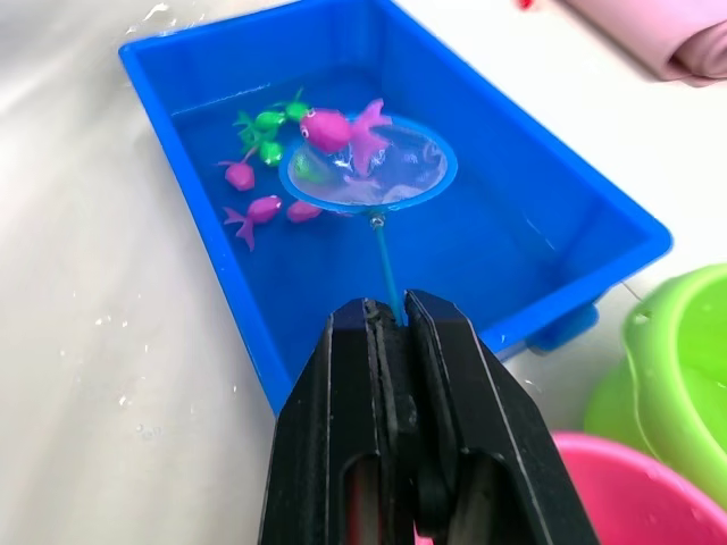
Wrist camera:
**Question:** How far apart are point column 200, row 337 and point column 261, row 21 in real space, point to point?
A. 40.0 cm B. 22.1 cm
**Answer:** B

**Question:** Depth to point column 261, row 21, please.
A. 30.9 cm B. 15.7 cm
**Answer:** A

**Question:** Between point column 68, row 159 and point column 123, row 346, what's the distance?
A. 8.3 cm B. 74.8 cm C. 36.0 cm D. 17.3 cm
**Answer:** D

**Question:** Estimate how far point column 120, row 376 lies from point column 168, row 504 in the physical scene.
A. 13.3 cm B. 7.5 cm C. 41.9 cm D. 23.6 cm
**Answer:** B

**Question:** Depth to point column 120, row 376, please.
A. 72.4 cm B. 34.7 cm C. 50.1 cm D. 24.0 cm
**Answer:** D

**Question:** What distance is point column 123, row 346 from the camera at?
A. 12.2 cm B. 5.9 cm C. 25.1 cm D. 2.9 cm
**Answer:** C

**Question:** i need the depth for point column 653, row 329
A. 50.3 cm B. 88.2 cm C. 28.7 cm D. 16.4 cm
**Answer:** D

**Question:** At what distance from the camera does point column 68, row 159 appear?
A. 33.2 cm B. 56.1 cm C. 11.6 cm D. 19.6 cm
**Answer:** A

